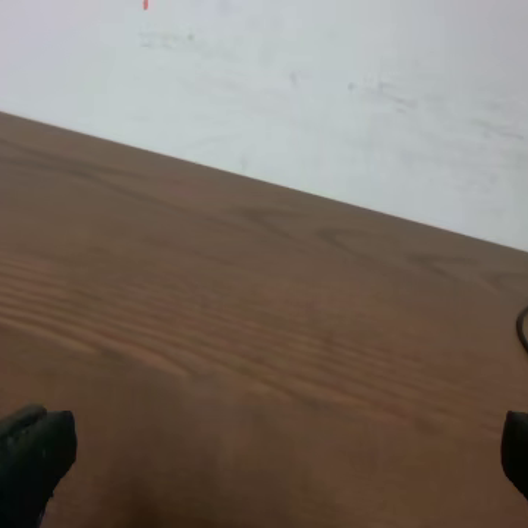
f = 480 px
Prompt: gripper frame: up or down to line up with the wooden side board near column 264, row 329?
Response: down

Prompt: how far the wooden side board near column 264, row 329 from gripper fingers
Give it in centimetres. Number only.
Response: 28.4

